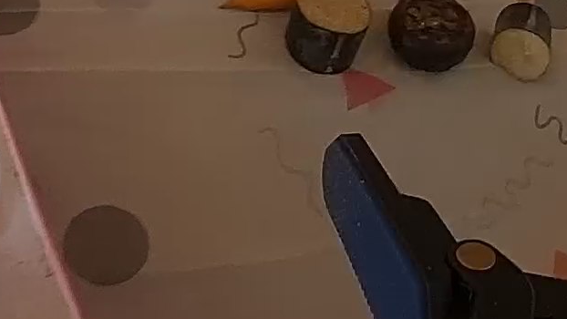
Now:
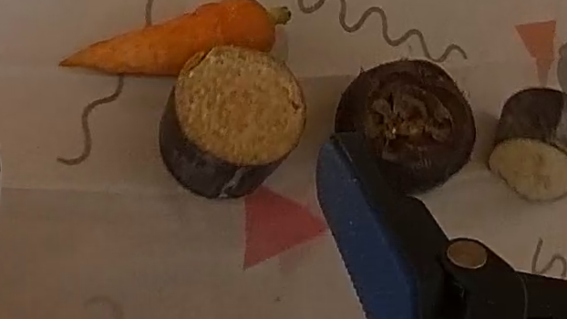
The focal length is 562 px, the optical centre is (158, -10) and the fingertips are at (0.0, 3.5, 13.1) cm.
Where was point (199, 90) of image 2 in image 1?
[310, 1]
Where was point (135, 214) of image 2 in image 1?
[279, 82]
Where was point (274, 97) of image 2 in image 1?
[353, 3]
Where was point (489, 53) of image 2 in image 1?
out of view
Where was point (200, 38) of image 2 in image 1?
out of view
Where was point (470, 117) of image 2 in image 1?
[469, 17]
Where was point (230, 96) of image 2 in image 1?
[328, 2]
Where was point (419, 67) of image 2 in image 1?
out of view
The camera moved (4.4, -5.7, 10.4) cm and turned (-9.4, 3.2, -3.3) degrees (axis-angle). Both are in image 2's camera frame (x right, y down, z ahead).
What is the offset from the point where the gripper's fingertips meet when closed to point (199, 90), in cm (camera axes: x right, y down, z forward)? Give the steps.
Same point in image 1: (310, 1)
Lens distortion: small
Without the rotation = (310, 1) rotated by (9.4, -3.2, 3.3) degrees = (280, -83)
Disparity in y = -83 - 90 = -173 px
Pixels from centre = -83 - (-10) = -73 px
Depth = (focal length * move down - pixels from centre * move ahead) / disparity = (562 * (-5.7) - (-73) * 10.4) / (-173) = (-3203.4 - (-759.2)) / (-173) = -2444.2 / (-173) = 14.1 cm
Right of the camera = (x - centre x) * depth / focal length = (199 - 158) * 14.1 / 562 = 1.0 cm
Down from the camera = (y - centre y) * depth / focal length = (90 - (-10)) * 14.1 / 562 = 2.5 cm
From the fingertips = (right, down, depth) - fingertips = (1.0, 2.5, 14.1) - (0.0, 3.5, 13.1) = (1.0, -1.0, 1.0) cm
If I closed now, would that point be between the fingertips? maybe
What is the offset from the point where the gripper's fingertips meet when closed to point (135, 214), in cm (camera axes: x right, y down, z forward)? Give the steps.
Same point in image 1: (279, 82)
Lens distortion: large, but it mostly cancels out here
Without the rotation = (279, 82) rotated by (9.4, -3.2, 3.3) degrees = (242, -6)
Disparity in y = -6 - 214 = -220 px
Pixels from centre = -6 - (-10) = 4 px
Depth = (focal length * move down - pixels from centre * move ahead) / disparity = (562 * (-5.7) - 4 * 10.4) / (-220) = (-3203.4 - 41.6) / (-220) = -3245 / (-220) = 14.8 cm
Right of the camera: about -0.6 cm
Down from the camera: about 6.2 cm
From the fingertips = (right, down, depth) - fingertips = (-0.6, 6.2, 14.8) - (0.0, 3.5, 13.1) = (-0.6, 2.7, 1.7) cm
If I closed now, would that point be between the fingertips? no
